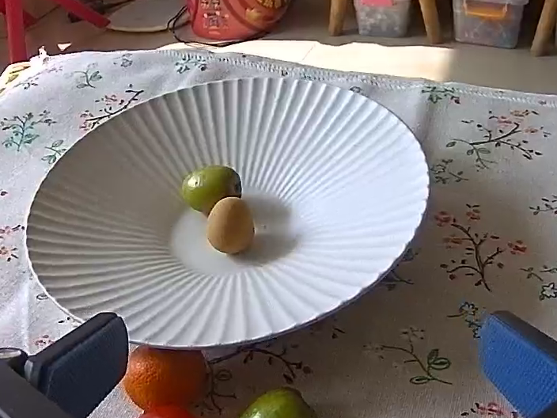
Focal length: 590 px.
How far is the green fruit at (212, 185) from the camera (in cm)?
32.5
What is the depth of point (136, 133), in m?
0.353
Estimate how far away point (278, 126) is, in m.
0.357
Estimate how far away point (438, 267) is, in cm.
29.0
